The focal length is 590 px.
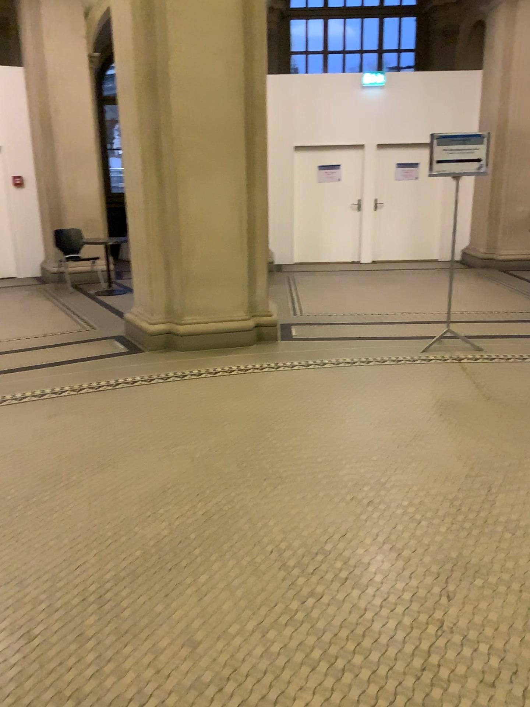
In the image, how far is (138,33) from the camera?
4559 millimetres

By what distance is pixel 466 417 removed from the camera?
140 inches

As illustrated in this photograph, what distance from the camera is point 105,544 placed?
234cm

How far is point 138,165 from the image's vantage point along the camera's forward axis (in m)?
4.86

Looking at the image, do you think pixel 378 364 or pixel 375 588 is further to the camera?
pixel 378 364

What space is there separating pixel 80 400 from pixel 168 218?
1781mm

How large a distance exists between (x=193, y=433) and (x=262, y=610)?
1527 millimetres

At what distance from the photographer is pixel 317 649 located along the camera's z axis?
180 cm

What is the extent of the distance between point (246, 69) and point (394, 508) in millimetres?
3719

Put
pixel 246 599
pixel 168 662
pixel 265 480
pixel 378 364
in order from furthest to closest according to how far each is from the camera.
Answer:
1. pixel 378 364
2. pixel 265 480
3. pixel 246 599
4. pixel 168 662

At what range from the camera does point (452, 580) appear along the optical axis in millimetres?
2096

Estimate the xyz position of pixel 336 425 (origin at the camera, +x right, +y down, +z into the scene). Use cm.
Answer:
(43, 47, 347)

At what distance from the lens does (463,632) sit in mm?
1854

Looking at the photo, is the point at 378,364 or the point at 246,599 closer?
the point at 246,599

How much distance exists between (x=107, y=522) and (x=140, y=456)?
645mm

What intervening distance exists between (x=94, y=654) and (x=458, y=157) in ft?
14.5

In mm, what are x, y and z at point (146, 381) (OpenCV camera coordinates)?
(-860, 259, 4285)

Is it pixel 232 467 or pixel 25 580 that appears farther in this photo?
pixel 232 467

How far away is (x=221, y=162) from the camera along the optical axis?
4867 mm

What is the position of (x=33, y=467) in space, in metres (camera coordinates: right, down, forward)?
(-1.18, 0.62, 3.00)

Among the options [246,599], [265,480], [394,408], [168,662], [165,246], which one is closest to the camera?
[168,662]

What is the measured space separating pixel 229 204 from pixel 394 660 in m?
3.93

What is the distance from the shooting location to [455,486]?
2.74m
